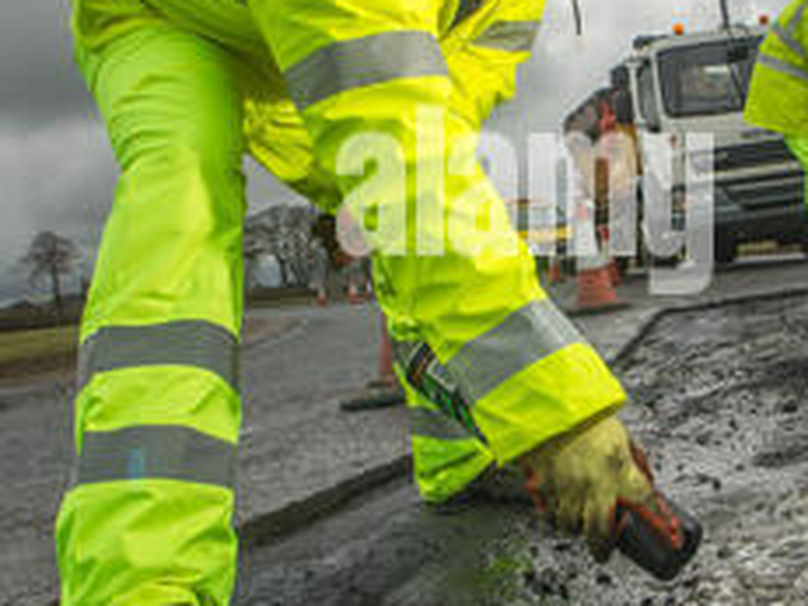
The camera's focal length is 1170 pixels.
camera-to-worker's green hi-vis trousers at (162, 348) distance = 137 centimeters.
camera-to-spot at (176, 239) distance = 142 centimeters.
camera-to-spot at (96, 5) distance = 173 centimeters.
